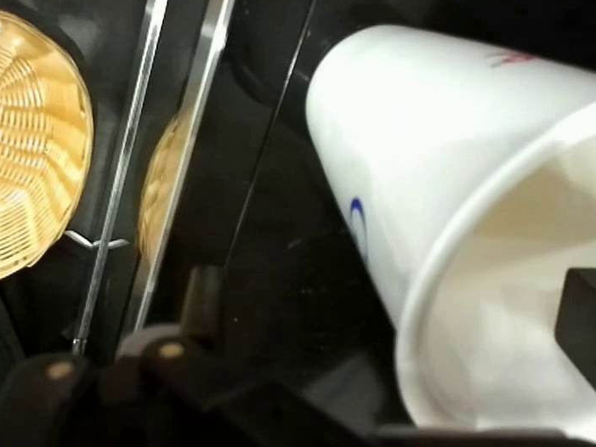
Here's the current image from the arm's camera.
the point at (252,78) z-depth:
228 mm.
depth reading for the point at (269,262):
268 mm.
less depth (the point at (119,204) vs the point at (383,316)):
The point at (383,316).
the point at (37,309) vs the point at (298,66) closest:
The point at (298,66).
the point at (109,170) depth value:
523 mm.
